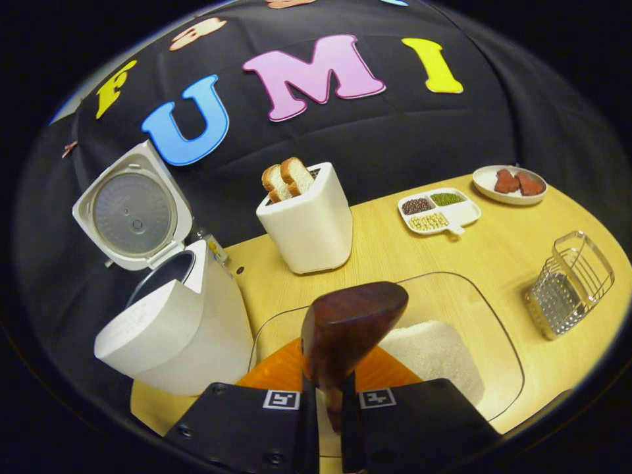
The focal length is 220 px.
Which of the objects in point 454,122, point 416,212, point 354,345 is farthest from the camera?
point 454,122

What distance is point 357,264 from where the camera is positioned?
1.199ft

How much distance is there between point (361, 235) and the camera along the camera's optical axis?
0.438 metres

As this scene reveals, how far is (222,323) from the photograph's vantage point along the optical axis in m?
0.213

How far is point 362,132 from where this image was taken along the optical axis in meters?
0.546

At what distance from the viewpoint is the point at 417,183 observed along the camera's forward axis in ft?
2.074

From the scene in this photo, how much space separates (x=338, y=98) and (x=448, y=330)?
0.658m

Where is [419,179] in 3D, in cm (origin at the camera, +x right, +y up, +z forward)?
(34.3, 22.1, 62.5)

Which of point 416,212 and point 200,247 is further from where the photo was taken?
point 416,212

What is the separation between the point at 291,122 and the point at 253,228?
409mm

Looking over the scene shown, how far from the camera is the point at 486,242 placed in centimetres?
27.3

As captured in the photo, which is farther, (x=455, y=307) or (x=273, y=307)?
(x=273, y=307)

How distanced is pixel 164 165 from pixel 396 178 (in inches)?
24.89

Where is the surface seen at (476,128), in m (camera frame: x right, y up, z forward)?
(0.574, 0.457, 0.501)

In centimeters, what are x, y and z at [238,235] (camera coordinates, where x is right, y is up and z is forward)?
(-27.5, 0.8, 71.9)

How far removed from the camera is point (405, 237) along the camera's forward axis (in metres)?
0.374

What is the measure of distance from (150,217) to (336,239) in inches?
13.88

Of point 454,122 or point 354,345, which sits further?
point 454,122

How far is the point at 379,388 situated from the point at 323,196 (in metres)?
0.280

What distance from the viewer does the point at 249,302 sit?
384 millimetres

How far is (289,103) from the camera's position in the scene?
491mm

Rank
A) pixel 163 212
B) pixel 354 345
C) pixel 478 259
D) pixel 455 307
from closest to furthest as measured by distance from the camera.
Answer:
pixel 354 345 → pixel 455 307 → pixel 478 259 → pixel 163 212

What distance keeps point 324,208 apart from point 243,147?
1.391ft
